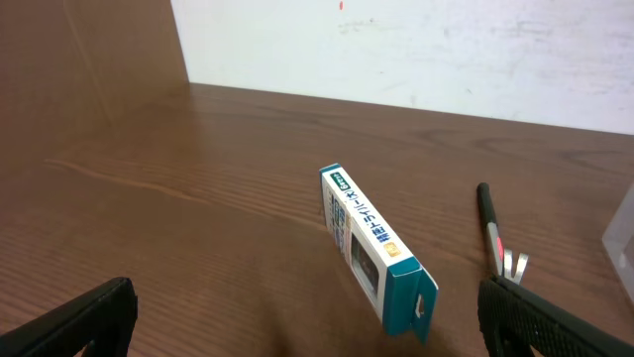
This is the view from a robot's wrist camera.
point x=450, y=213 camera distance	364 millimeters.
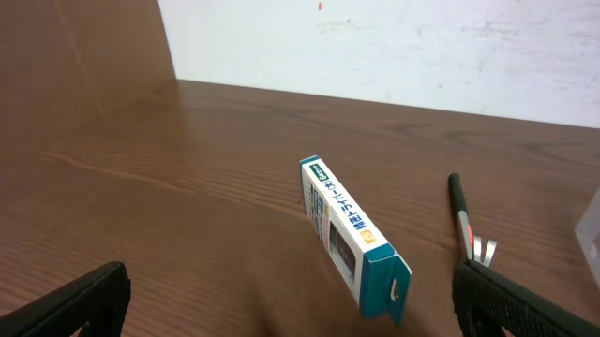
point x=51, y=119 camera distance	476 millimeters.
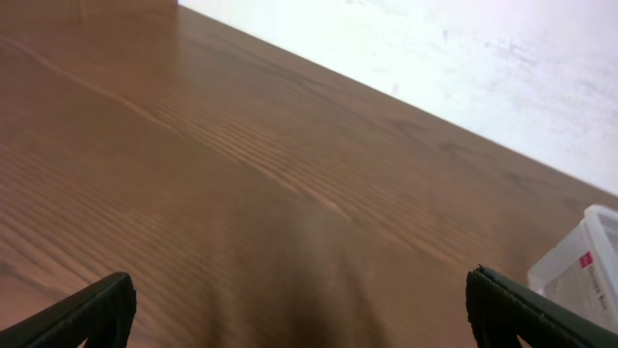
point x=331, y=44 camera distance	594 millimeters.
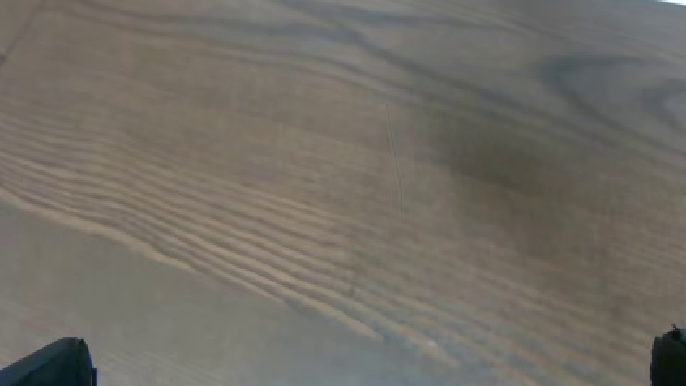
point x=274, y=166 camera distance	456 millimeters.
